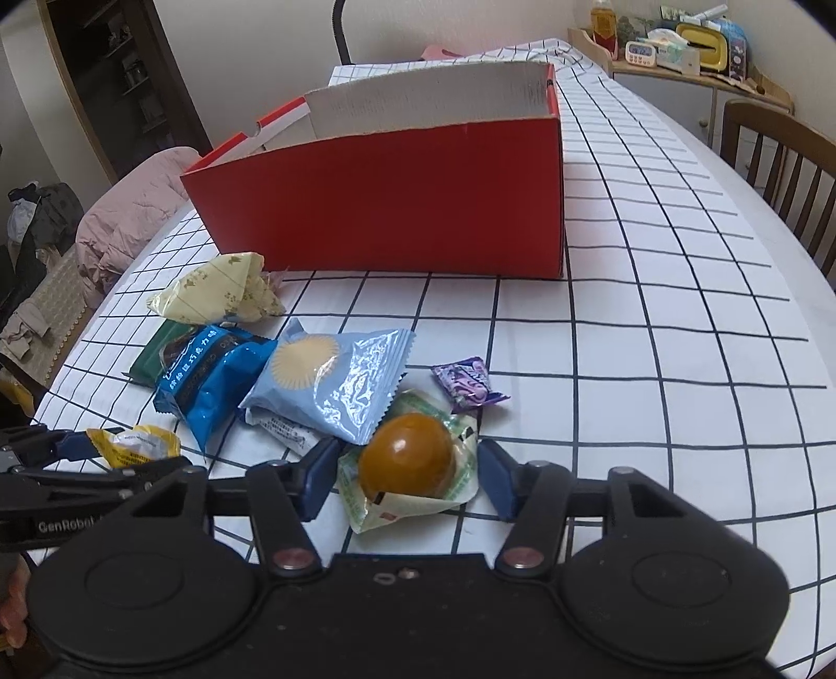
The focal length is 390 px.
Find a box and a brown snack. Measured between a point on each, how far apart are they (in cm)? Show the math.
Box: at (428, 168), depth ≈ 19.7 cm
Brown snack: at (407, 458), depth ≈ 13.4 cm
Difference across the image ≈ 13.9 cm
Depth difference = 19.7 - 13.4 = 6.3 cm
Straight-line distance = sqrt(difference across the image^2 + depth difference^2) = sqrt(13.9^2 + 6.3^2) = 15.3 cm
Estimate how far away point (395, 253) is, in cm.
26.0
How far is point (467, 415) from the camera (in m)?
0.19
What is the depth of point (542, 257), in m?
0.23
